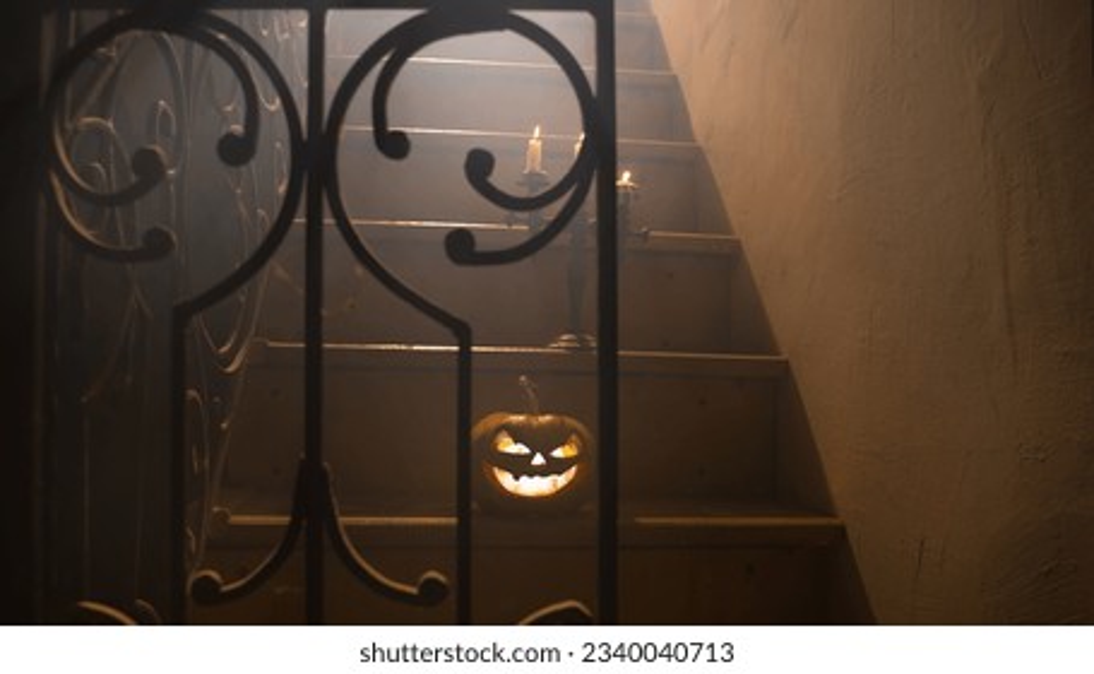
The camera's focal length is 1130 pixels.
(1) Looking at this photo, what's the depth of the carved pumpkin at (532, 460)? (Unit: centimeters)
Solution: 168.1cm
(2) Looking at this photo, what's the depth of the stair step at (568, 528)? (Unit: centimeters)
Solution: 162.0cm
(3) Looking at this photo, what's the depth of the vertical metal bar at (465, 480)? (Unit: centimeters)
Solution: 106.9cm
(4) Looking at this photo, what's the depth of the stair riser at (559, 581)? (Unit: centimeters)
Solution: 160.6cm
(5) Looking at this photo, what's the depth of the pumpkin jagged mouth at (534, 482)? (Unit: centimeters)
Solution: 170.1cm
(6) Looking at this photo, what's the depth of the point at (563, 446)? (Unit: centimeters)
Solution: 172.7cm
